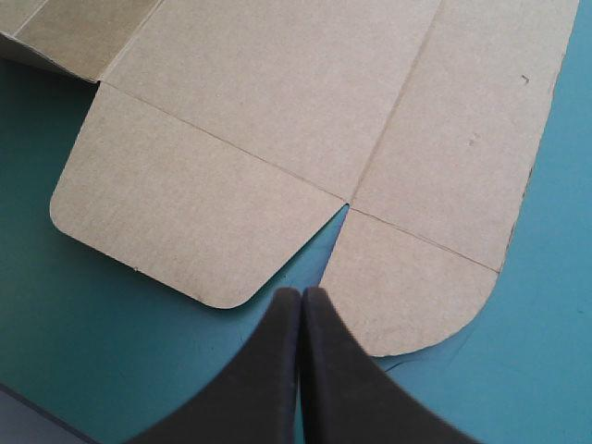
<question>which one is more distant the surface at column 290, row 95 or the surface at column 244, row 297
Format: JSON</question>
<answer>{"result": "surface at column 290, row 95"}</answer>
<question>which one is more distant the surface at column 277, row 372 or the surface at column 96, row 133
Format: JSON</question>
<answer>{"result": "surface at column 96, row 133"}</answer>
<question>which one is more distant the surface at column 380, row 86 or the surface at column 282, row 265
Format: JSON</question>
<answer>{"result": "surface at column 380, row 86"}</answer>
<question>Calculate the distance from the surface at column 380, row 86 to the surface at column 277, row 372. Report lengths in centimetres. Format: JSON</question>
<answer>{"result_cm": 27.6}</answer>
